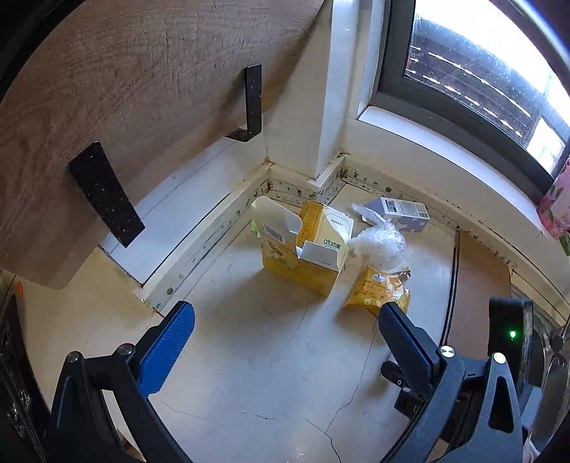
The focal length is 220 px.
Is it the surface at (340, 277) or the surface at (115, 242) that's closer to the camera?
the surface at (115, 242)
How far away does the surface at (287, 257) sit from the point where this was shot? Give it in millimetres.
approximately 216 millimetres
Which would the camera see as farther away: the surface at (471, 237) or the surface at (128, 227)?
the surface at (471, 237)
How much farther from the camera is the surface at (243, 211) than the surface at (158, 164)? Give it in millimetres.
approximately 184 millimetres
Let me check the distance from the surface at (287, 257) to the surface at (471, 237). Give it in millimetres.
approximately 358 millimetres
